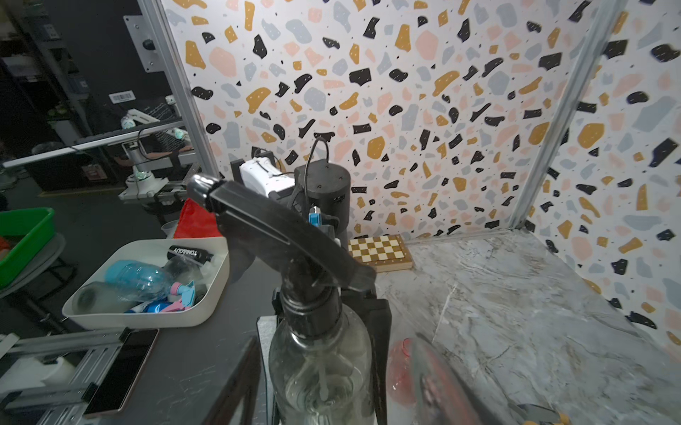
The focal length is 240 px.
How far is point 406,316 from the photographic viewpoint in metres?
0.61

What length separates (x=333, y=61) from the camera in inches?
23.32

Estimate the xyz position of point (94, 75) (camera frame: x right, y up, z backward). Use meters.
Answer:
(-0.581, 0.306, -0.574)

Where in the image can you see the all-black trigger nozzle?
[280, 228]

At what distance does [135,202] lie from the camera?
1.12 m

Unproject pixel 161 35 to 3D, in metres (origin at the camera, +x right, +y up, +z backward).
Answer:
(-0.369, 0.348, -0.504)

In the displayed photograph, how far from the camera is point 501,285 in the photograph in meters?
0.66

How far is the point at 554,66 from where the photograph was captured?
24.84 inches

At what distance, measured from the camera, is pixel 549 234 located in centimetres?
77.9

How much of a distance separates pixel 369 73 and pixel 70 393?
3.079 ft

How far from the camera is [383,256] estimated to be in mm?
731

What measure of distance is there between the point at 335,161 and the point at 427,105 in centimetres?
29.9

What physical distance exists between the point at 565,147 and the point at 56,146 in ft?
4.48

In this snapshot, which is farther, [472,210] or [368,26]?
[472,210]

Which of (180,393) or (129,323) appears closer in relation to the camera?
(180,393)

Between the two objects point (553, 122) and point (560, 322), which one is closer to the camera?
point (560, 322)

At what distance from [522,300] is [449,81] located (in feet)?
1.89

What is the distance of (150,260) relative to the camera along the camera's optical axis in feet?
2.49
